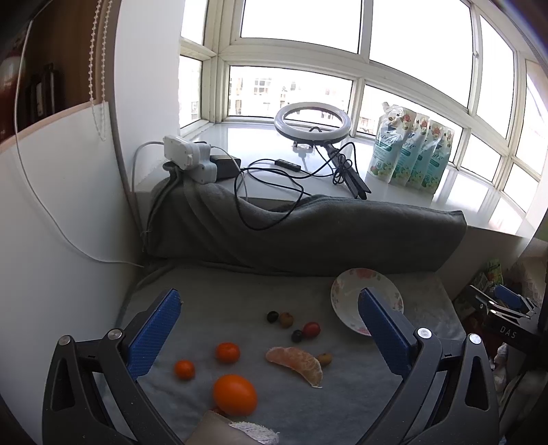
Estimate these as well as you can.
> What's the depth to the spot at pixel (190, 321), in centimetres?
About 36.7 centimetres.
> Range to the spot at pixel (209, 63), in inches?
About 29.5 inches.
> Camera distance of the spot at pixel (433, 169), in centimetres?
About 49.0 centimetres.
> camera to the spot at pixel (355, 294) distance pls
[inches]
About 17.3 inches.
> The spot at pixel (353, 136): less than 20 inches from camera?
No.
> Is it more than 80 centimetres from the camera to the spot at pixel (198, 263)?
No.
